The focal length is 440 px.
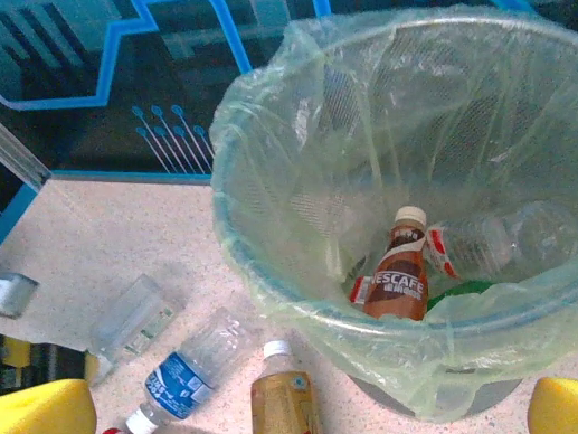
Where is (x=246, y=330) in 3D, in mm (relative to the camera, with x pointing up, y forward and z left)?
(-134, 512, 50)

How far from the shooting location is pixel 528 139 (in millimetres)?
350

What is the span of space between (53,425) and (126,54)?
0.599 meters

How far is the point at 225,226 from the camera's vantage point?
0.266 m

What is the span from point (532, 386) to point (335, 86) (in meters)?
0.342

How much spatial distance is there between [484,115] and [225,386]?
395 millimetres

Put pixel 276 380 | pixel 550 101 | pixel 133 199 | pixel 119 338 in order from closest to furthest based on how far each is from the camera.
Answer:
pixel 550 101, pixel 276 380, pixel 119 338, pixel 133 199

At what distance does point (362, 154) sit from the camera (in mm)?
418

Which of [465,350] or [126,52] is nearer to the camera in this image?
[465,350]

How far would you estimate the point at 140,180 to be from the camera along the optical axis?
782mm

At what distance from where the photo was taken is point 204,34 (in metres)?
0.533

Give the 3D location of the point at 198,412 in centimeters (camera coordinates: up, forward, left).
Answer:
(-22.4, 49.4, 10.4)

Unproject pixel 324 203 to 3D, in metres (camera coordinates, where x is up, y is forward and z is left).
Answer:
(0.013, 0.432, -0.035)

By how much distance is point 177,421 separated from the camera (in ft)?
1.535

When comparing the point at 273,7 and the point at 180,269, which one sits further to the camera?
the point at 180,269

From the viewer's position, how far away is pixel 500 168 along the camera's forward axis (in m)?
0.389

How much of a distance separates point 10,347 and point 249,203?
30.7cm

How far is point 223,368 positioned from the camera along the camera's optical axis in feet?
1.572

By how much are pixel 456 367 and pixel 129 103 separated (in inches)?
24.30

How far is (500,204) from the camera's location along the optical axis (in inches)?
16.29

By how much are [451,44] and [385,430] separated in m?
0.360

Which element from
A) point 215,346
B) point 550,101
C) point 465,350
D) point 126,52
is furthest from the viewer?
point 126,52

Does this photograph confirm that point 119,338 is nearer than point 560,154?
No
